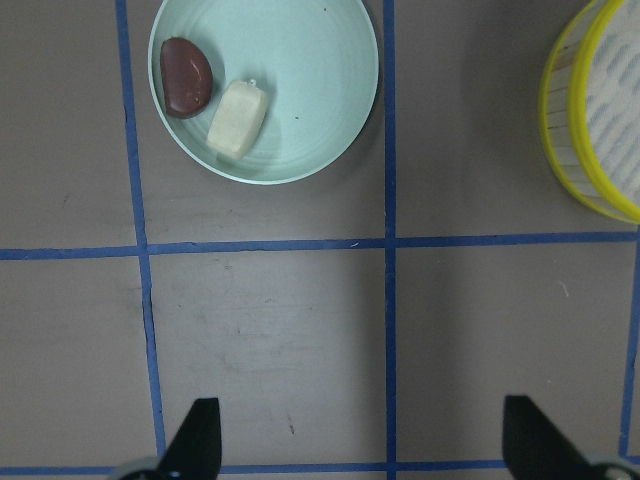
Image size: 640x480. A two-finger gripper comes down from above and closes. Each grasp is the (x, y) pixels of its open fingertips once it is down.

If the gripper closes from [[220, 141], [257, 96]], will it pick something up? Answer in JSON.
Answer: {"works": false, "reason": "too_narrow"}

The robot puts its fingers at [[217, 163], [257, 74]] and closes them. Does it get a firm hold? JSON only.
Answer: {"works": true}

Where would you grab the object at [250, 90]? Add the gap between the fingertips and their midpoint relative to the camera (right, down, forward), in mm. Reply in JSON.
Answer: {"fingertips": [[211, 153], [274, 92]], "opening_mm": 80, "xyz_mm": [-72, -108, 423]}

